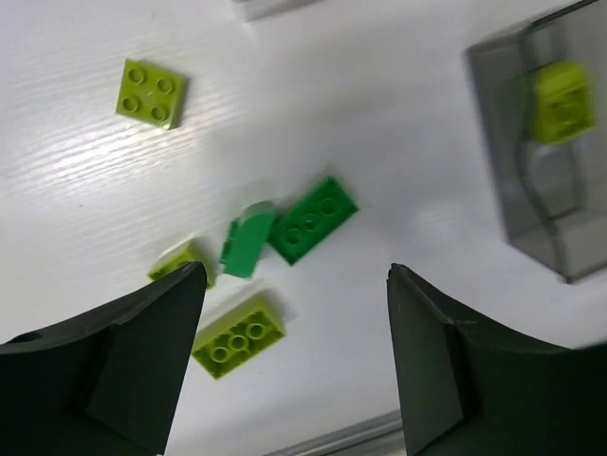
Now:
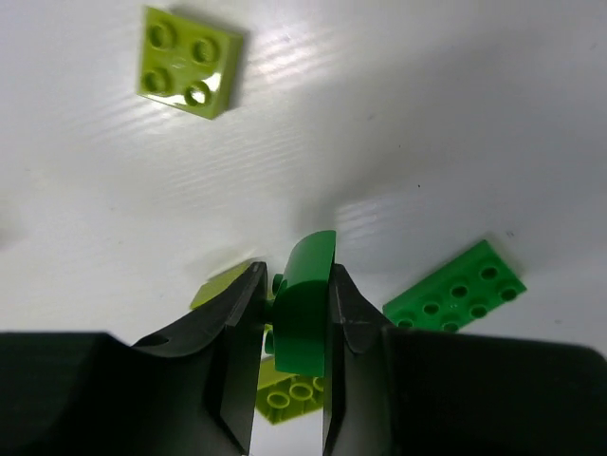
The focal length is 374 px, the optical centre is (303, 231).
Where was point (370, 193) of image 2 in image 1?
[277, 181]
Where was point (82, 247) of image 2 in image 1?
[50, 240]
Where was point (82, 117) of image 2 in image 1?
[65, 133]
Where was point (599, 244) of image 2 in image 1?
[423, 208]
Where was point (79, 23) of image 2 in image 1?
[70, 68]
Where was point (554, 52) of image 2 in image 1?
[373, 91]
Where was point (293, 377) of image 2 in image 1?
[229, 330]
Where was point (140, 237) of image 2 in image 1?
[104, 227]
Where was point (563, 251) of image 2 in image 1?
[404, 214]
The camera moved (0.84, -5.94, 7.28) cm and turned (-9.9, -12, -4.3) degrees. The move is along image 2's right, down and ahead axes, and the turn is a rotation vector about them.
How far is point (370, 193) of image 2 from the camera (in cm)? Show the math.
Match in image 1: (277, 181)
Lens distortion: small
Corrected for the turn = (277, 181) rotated by (9.9, 12, 4.3) degrees = (363, 113)
Disparity in y = 113 − 193 = -80 px
Pixels from centre = 113 − 231 = -118 px
Depth = (focal length × move down − pixels from centre × move ahead) ÷ disparity = (374 × (-5.94) − (-118) × 7.28) ÷ (-80) = (-2221.56 − (-859.04)) ÷ (-80) = -1362.52 ÷ (-80) = 17.0 cm
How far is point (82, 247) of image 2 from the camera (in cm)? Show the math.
Match in image 1: (50, 240)
Lens distortion: small
Corrected for the turn = (50, 240) rotated by (9.9, 12, 4.3) degrees = (151, 163)
Disparity in y = 163 − 247 = -84 px
Pixels from centre = 163 − 231 = -68 px
Depth = (focal length × move down − pixels from centre × move ahead) ÷ disparity = (374 × (-5.94) − (-68) × 7.28) ÷ (-84) = (-2221.56 − (-495.04)) ÷ (-84) = -1726.52 ÷ (-84) = 20.6 cm
